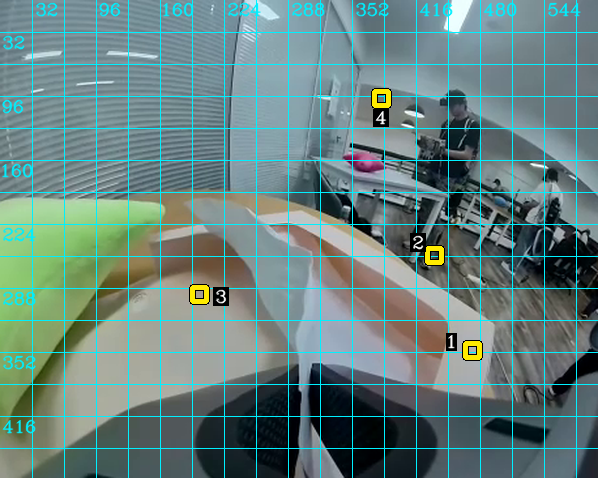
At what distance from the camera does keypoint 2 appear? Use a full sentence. Seen from the camera, keypoint 2 lies at a depth of 219 cm.
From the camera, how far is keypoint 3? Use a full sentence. The depth at keypoint 3 is 22 cm.
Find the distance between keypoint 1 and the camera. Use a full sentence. The depth at keypoint 1 is 12 cm.
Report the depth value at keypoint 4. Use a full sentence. In this image, the depth of keypoint 4 is roughly 416 cm.
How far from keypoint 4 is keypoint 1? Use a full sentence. The estimated distance from keypoint 4 to keypoint 1 is 566 cm.
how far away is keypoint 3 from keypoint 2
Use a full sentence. From keypoint 2 to keypoint 3 it is 268 cm.
